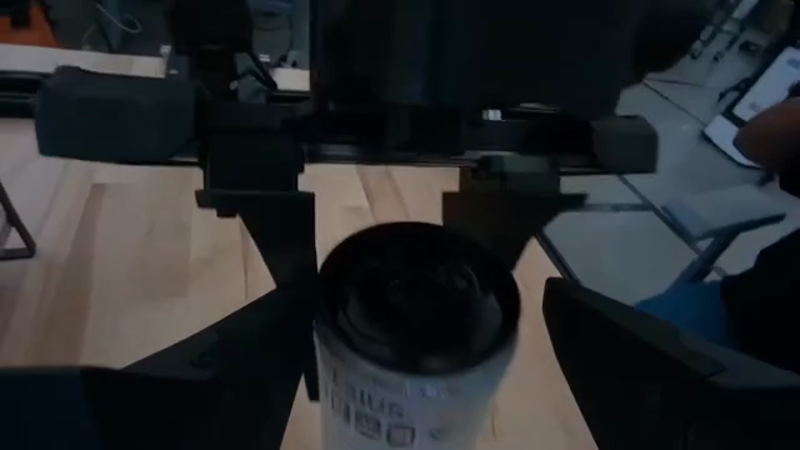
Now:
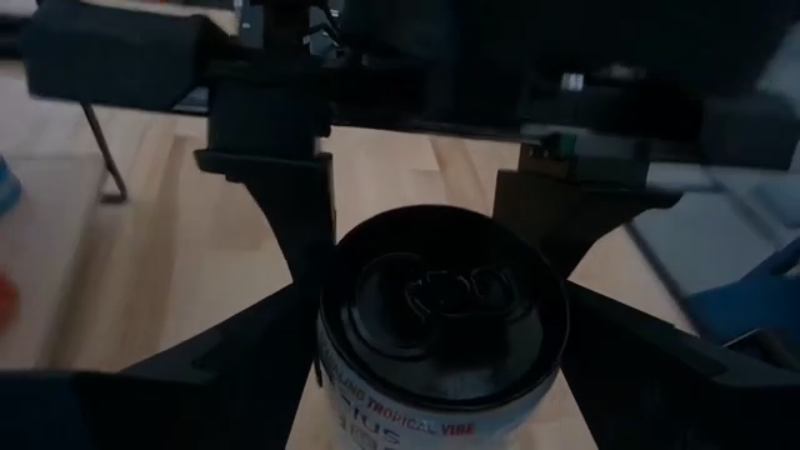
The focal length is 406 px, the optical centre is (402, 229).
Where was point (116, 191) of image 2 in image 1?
[21, 246]
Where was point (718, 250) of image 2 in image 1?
[651, 265]
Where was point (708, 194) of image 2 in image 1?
[638, 214]
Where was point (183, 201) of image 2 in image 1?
[99, 251]
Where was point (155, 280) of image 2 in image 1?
[64, 335]
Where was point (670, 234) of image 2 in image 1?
[608, 253]
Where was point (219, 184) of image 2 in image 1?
[140, 231]
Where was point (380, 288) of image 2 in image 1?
moved
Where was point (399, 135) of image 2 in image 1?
[329, 174]
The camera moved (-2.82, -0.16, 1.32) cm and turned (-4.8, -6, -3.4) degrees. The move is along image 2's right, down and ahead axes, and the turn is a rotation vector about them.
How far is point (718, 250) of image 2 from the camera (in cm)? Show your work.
In image 1: (651, 265)
Lens distortion: small
Without the rotation = (651, 265) rotated by (4.8, 6, 3.4) degrees = (710, 249)
Disparity in x = 710 − 718 = -8 px, too small to triangulate
Estimated depth ≈ 176.7 cm
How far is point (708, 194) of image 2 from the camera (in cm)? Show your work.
In image 1: (638, 214)
Lens distortion: small
Without the rotation = (638, 214) rotated by (4.8, 6, 3.4) degrees = (702, 194)
Disparity in x = 702 − 708 = -6 px, too small to triangulate
Estimated depth ≈ 204.6 cm
